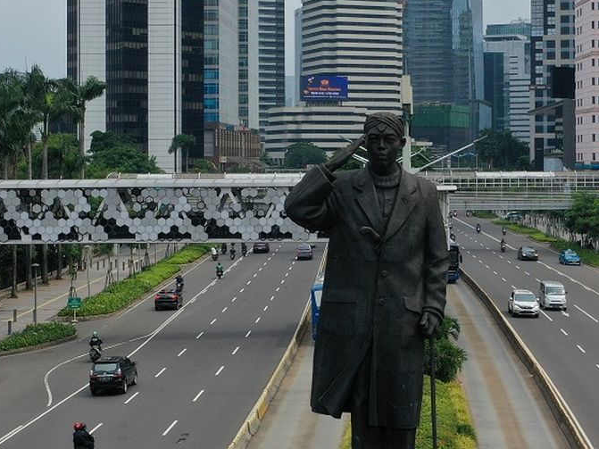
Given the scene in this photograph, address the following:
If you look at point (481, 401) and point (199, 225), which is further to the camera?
point (199, 225)

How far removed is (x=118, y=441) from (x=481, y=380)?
15924 mm

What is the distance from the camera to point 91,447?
37082mm

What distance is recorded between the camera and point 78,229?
66.0m

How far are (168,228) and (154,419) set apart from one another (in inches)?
871

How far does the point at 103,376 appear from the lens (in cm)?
4926

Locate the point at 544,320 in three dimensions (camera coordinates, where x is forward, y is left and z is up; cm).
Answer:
(7015, -1386, -540)

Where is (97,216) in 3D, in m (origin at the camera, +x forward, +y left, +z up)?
(66.23, 10.52, 0.42)

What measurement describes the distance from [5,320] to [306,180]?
60340 mm

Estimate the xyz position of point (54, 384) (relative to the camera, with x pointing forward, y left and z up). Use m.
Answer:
(52.53, 10.14, -6.62)

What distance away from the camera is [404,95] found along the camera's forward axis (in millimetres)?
59767

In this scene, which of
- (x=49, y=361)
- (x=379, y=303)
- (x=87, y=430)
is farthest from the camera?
(x=49, y=361)

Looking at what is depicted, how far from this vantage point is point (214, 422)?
4353cm

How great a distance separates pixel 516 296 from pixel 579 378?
21592 mm

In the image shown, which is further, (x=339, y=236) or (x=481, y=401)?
(x=481, y=401)

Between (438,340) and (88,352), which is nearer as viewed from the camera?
(438,340)

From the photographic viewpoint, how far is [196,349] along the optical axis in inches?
2436

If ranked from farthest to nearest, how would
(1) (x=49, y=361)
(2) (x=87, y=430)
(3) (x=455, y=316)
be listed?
(3) (x=455, y=316)
(1) (x=49, y=361)
(2) (x=87, y=430)

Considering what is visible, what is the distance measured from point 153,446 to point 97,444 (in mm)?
1924

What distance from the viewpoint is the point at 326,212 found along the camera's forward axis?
54.4 feet

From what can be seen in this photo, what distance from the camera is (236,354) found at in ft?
196

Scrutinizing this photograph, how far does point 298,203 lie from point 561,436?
985 inches

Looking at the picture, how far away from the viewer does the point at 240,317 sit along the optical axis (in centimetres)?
7359
